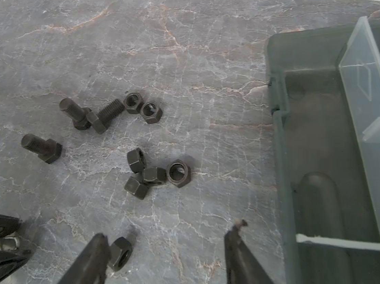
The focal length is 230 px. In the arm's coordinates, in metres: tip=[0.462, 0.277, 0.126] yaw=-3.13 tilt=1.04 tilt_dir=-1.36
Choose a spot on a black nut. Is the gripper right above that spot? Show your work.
Black nut: pixel (121, 254)
Going straight down, the gripper lands at: (204, 253)
Offset right in the image ≈ -0.064 m
Offset up in the image ≈ -0.001 m
Image right, in the arm's axes = (cos(yaw), sin(yaw)) = (cos(-3.13), sin(-3.13)) = (-1.000, -0.012)
Image up, in the arm's axes = (-sin(yaw), cos(yaw)) = (0.012, -1.000)
Move = offset right × image right + offset up × image up = -0.064 × (-1.000, -0.012) + (-0.001) × (0.012, -1.000) = (0.064, 0.002) m
Target = tip + move = (0.462, 0.277) + (0.064, 0.002) = (0.526, 0.279) m
Length of the move = √(0.064² + 0.002²) = 0.064 m
Lined up (within 0.02 m)? 0.064 ≥ 0.02, so no
